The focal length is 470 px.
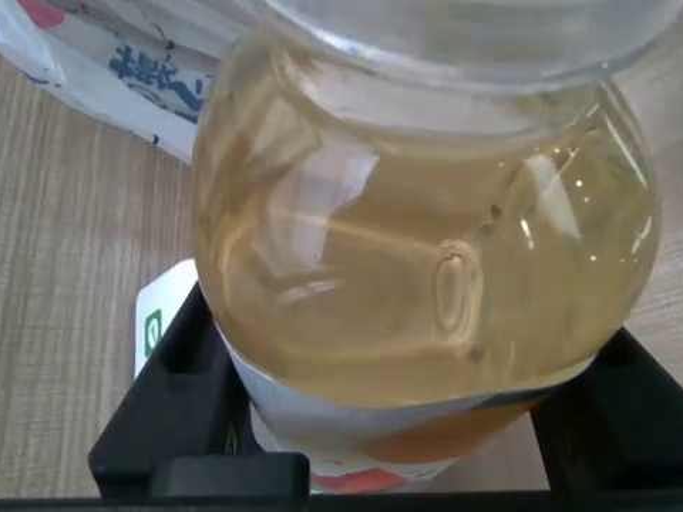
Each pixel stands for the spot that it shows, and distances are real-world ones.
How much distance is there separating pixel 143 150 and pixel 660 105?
380mm

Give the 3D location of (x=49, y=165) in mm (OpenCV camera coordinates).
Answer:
(-139, -43, 217)

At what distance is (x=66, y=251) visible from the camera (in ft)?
0.681

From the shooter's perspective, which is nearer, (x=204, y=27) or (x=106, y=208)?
(x=106, y=208)

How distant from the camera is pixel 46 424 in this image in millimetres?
180

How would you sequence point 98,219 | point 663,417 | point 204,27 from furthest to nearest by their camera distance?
point 204,27 > point 98,219 > point 663,417

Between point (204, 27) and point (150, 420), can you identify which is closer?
point (150, 420)

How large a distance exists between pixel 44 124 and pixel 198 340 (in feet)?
0.643

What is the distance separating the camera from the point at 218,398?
7.6 cm

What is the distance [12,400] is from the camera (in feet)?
0.577

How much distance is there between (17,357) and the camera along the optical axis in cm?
18.2

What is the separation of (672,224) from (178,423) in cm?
39.5

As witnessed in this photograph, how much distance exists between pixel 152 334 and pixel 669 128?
392 mm

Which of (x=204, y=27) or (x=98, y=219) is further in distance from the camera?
(x=204, y=27)

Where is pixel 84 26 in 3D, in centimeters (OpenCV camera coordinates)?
(-13.9, -12.5, 24.8)

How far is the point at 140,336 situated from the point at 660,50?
0.427 m

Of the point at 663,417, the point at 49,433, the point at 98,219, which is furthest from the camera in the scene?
the point at 98,219

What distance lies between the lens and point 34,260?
19.8 cm

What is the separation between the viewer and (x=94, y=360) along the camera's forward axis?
199 mm

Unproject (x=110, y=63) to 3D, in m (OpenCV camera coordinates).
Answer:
(-0.128, -0.107, 0.254)

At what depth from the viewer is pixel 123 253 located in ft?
0.732

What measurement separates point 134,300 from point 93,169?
70 millimetres

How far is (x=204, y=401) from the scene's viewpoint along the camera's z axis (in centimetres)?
7.5
